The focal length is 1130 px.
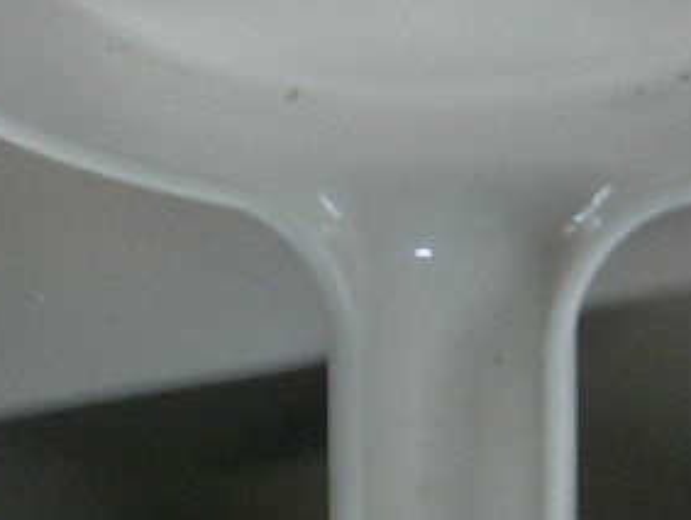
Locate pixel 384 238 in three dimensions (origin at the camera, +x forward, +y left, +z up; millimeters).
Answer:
(150, -5, 3)

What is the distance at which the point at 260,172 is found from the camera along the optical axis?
0.581ft

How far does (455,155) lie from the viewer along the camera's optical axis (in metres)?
0.173

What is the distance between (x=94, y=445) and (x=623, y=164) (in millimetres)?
132

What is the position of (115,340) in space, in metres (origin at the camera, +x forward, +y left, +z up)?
(0.235, 0.048, -0.017)

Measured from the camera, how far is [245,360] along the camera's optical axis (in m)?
0.234

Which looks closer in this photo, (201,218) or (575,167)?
(575,167)

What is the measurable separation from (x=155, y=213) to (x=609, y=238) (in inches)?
4.14

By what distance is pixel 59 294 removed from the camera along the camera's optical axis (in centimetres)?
23.3

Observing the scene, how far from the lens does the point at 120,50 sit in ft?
0.652

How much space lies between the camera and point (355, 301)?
5.78 inches

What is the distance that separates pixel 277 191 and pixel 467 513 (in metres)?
0.057

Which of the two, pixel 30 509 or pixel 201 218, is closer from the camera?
pixel 201 218

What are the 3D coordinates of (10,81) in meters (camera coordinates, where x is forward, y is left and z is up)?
(0.186, 0.054, 0.029)

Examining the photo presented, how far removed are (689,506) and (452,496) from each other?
0.372 ft

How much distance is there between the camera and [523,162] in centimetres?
17.1

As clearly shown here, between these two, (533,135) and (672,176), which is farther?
(533,135)

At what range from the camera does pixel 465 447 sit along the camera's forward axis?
139 mm

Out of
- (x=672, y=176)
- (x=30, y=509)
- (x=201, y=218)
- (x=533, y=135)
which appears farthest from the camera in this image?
(x=30, y=509)

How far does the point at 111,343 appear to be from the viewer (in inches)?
9.27

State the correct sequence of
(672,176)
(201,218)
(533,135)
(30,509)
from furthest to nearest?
(30,509) → (201,218) → (533,135) → (672,176)

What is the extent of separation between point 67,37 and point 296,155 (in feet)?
0.159
